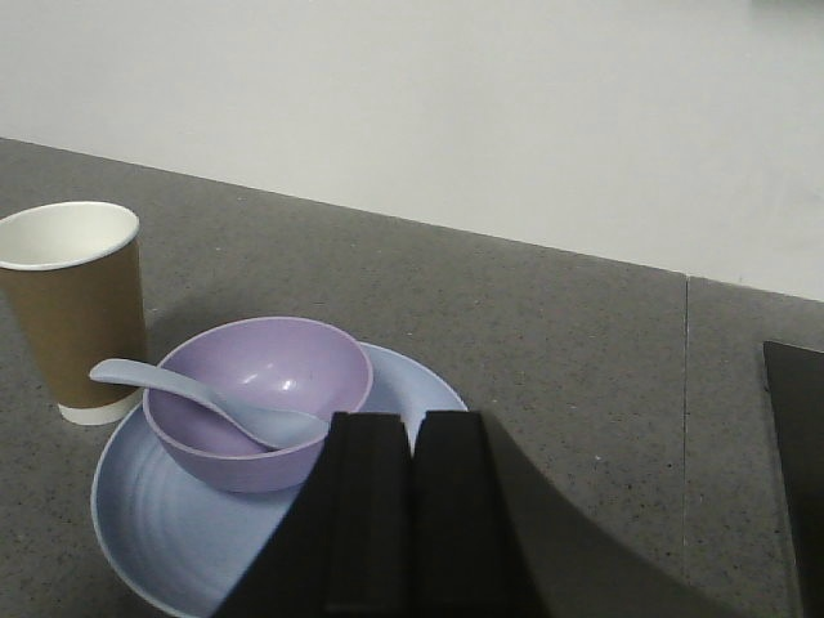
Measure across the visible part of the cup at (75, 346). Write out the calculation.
Physical size ≈ 14.7 cm
Opposite edges: (66, 203), (80, 424)
Size in pixels = √((80 − 66)² + (424 − 203)²) = 221 px
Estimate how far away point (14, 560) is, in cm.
33.6
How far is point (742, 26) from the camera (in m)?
0.542
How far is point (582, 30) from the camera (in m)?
0.586
